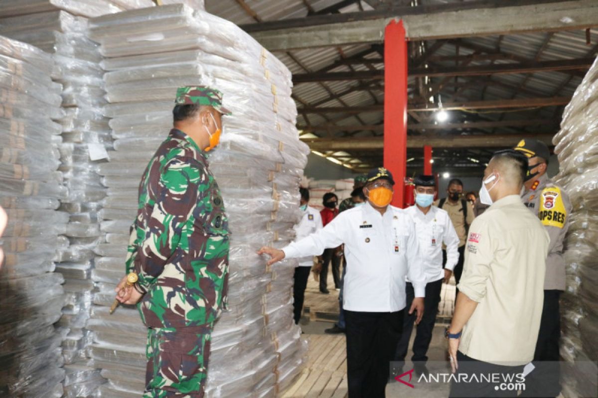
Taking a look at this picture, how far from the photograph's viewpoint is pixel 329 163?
25.5 metres

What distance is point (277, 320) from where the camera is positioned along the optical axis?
3498mm

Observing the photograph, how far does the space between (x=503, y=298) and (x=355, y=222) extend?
1225 mm

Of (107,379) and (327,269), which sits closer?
(107,379)

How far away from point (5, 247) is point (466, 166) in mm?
31768

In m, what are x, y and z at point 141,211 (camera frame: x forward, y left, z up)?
(2.13, 0.77, -0.06)

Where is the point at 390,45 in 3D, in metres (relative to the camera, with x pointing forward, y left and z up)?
(6.83, -1.44, 2.41)

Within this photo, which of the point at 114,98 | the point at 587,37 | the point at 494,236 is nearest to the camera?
the point at 494,236

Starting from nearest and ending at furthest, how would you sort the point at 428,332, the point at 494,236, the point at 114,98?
the point at 494,236
the point at 114,98
the point at 428,332

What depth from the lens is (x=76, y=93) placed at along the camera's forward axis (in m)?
2.90

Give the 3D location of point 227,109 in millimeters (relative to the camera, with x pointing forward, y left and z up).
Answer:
(2533, 413, 523)

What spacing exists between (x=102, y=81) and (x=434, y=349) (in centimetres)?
438

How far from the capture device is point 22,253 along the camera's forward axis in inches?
104

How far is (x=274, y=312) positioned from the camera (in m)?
3.43

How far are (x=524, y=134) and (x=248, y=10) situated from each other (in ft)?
39.8

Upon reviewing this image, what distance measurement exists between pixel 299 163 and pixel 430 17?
423 centimetres

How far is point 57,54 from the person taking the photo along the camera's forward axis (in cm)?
284

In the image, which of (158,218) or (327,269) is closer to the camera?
(158,218)

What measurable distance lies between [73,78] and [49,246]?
1.11 meters

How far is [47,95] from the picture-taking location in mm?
2752

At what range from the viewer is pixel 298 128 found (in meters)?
16.0

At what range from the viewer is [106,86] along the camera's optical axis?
2967mm

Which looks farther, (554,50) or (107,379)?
(554,50)
